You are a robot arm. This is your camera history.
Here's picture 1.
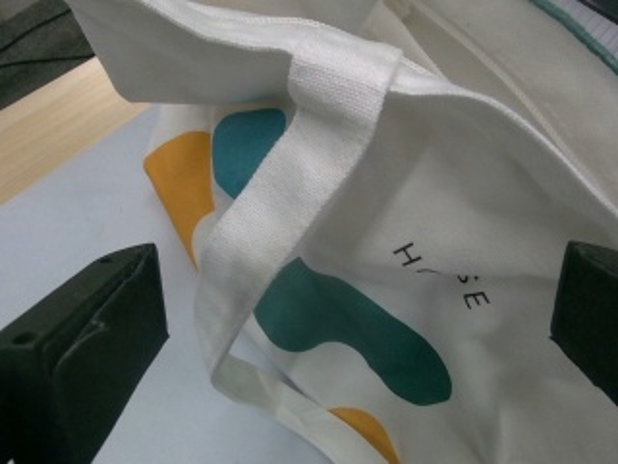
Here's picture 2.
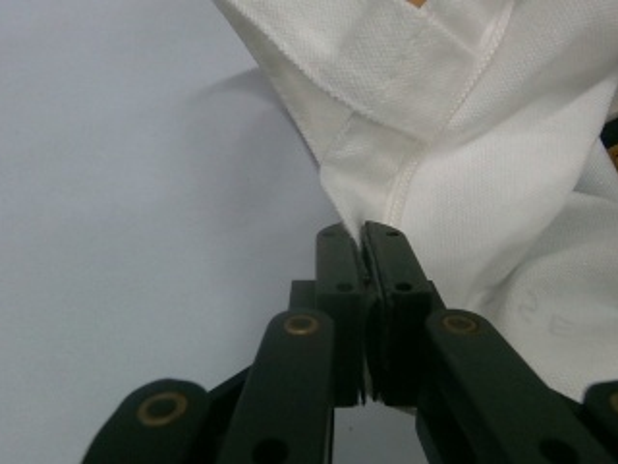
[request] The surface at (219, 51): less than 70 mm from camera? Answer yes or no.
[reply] No.
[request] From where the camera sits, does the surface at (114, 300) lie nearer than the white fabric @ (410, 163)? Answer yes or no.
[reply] No.
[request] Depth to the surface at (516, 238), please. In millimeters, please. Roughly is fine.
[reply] 115 mm.
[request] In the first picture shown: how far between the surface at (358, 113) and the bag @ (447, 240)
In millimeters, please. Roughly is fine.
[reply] 83 mm.
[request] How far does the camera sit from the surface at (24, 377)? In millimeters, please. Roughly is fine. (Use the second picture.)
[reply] 135 mm.
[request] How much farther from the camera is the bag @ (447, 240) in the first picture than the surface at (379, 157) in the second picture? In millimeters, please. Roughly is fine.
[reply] 40 mm.
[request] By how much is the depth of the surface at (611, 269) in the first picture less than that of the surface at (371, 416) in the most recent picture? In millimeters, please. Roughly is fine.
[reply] 72 mm.
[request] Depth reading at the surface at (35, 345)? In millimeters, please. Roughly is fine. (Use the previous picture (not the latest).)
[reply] 57 mm.
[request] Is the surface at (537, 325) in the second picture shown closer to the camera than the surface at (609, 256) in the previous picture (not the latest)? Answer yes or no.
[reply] No.
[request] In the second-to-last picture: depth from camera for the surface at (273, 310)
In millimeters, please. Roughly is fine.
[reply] 253 mm.
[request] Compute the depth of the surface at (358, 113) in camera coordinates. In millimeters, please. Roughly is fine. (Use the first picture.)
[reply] 89 mm.
